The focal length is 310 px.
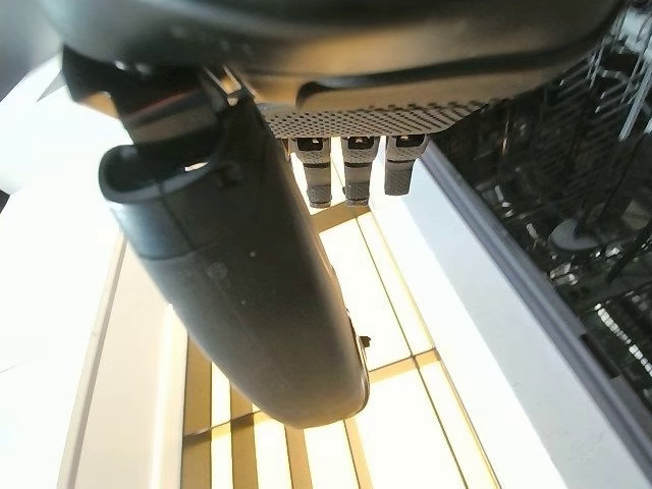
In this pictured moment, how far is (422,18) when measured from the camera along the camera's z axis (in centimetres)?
3.8

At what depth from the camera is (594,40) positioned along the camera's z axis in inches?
1.72

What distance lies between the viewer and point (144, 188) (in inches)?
1.83

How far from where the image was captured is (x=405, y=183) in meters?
0.16

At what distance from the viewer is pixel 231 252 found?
51 millimetres

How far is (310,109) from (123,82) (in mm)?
32

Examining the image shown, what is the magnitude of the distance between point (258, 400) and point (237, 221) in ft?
0.16

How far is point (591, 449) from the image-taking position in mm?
185

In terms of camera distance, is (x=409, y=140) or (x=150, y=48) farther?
(x=409, y=140)

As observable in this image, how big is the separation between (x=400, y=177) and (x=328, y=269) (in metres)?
0.11

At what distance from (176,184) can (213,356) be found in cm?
3.7

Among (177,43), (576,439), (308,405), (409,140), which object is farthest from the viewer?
(576,439)

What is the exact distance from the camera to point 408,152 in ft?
0.43

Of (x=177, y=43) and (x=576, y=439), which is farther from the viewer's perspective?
(x=576, y=439)

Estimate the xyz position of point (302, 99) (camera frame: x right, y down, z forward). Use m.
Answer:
(-0.004, -0.028, 0.057)

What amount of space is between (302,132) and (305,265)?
0.06 metres

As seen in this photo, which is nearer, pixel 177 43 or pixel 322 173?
pixel 177 43

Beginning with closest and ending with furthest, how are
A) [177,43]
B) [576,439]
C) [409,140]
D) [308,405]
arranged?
[177,43], [308,405], [409,140], [576,439]

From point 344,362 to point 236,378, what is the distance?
25mm

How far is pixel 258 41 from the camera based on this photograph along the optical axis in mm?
39

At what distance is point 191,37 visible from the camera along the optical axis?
0.125 feet

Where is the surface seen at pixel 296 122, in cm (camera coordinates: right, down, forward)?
(-0.8, -3.7, 8.7)

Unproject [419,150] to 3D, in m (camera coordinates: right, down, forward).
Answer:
(0.041, -0.046, 0.136)
